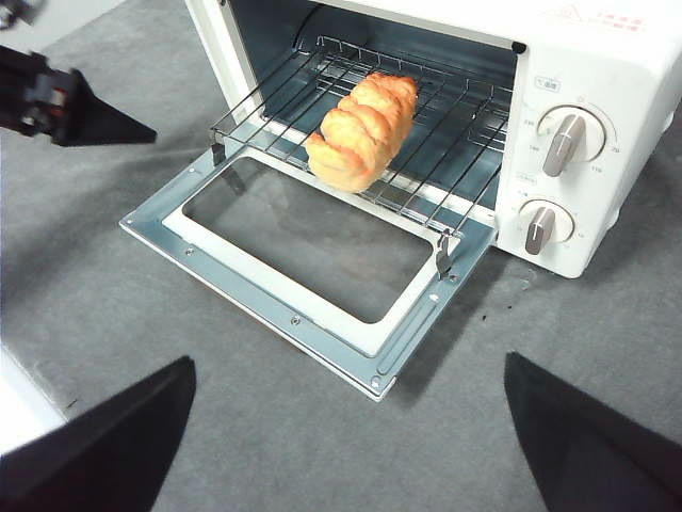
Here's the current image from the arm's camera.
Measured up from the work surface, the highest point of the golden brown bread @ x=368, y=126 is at 12.4 cm.
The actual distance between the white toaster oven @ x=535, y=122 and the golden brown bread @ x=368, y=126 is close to 12.0 cm.
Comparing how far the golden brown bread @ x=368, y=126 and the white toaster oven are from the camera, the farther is the golden brown bread.
